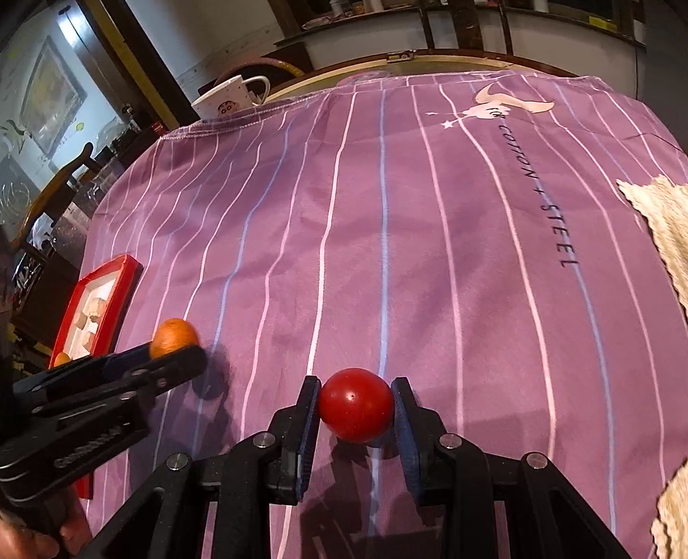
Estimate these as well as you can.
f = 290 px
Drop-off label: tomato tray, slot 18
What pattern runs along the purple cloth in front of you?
Pink, white and blue stripes
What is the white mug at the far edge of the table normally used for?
It is normally used for drinking beverages such as coffee or tea.
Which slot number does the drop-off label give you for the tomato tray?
Slot 18
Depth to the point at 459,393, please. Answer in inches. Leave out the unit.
5.0
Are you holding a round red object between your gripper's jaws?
Yes, a round red object is held between the jaws.
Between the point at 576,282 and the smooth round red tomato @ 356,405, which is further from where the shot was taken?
point at 576,282
